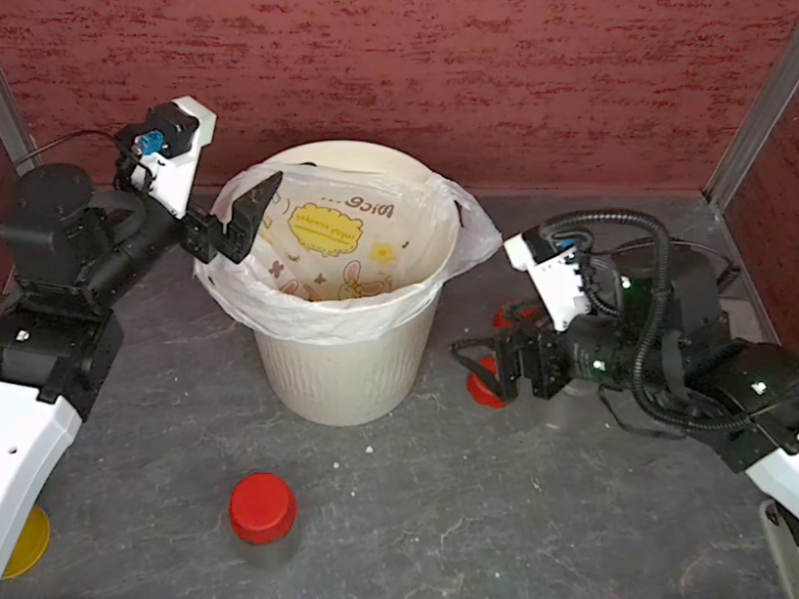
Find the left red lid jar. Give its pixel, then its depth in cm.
(264, 507), 75.8 cm
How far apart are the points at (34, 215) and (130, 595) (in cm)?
54.8
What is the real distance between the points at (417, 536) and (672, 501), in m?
0.33
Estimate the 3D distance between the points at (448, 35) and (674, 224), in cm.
52.1
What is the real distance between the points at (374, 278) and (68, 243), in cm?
54.1
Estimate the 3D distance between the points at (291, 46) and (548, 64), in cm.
38.5
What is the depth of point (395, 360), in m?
0.84
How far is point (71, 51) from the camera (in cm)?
105.7
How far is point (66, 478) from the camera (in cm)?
91.4
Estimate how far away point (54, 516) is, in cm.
87.6
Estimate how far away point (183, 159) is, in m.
0.54
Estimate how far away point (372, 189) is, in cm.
88.7
